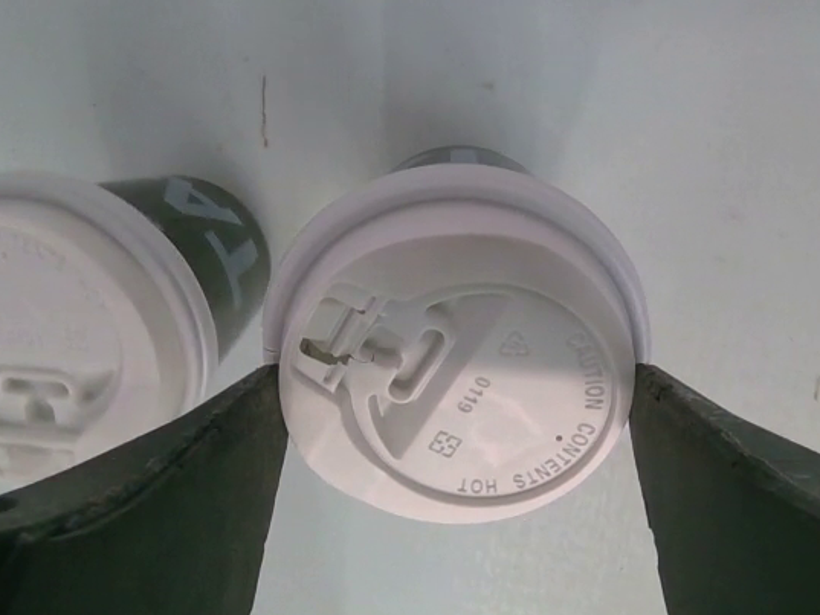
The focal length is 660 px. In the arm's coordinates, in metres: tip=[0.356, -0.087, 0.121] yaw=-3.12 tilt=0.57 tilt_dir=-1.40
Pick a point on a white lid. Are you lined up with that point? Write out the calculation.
White lid: pixel (455, 321)
Where the gripper would land: (459, 379)
Gap right in the picture ≈ 0.000 m
Gap up in the picture ≈ 0.017 m
Picture right, in the arm's axes = (cos(yaw), sin(yaw)) = (cos(-3.12), sin(-3.12)) = (-1.000, -0.022)
Picture up, in the arm's axes = (-sin(yaw), cos(yaw)) = (0.022, -1.000)
Move = gap right × picture right + gap up × picture up = 0.000 × (-1.000, -0.022) + 0.017 × (0.022, -1.000) = (0.000, -0.017) m
Target = tip + move = (0.356, -0.087) + (0.000, -0.017) = (0.356, -0.104) m
Length of the move = √(0.000² + (-0.017)²) = 0.017 m
Lined up (within 0.02 m)? 0.017 < 0.02, so yes
